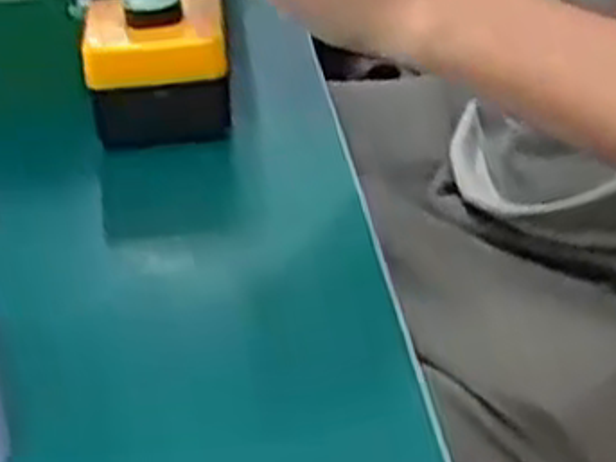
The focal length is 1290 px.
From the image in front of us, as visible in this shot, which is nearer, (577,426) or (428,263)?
(577,426)

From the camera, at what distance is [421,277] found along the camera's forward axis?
2.603ft

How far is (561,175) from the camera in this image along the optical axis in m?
0.787

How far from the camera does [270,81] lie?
2.069 feet

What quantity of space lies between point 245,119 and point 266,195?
44 millimetres

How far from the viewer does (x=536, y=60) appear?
62.0 centimetres

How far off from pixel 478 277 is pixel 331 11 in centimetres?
26.5

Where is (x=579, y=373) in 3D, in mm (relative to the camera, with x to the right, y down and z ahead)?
(160, 84, 772)

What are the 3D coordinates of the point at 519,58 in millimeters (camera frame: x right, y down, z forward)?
(100, -82, 620)

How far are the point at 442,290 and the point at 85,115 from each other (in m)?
0.252

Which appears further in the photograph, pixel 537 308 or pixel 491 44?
pixel 537 308

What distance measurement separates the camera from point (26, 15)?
2.234 ft

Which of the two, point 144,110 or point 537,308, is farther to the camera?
point 537,308

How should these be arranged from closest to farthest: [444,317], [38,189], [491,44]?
[491,44] → [38,189] → [444,317]

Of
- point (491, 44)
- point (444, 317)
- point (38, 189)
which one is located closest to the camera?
point (491, 44)

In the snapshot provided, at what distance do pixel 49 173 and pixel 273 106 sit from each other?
13.3 centimetres

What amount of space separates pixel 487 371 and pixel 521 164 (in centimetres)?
14.5

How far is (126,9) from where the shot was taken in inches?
24.64

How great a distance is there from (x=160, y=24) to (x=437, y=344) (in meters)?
0.265

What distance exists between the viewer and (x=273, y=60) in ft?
2.056

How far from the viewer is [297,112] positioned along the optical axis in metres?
0.623

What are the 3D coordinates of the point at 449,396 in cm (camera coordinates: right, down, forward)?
(8.1, 9.5, 74.7)

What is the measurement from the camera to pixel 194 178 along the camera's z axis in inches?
24.79
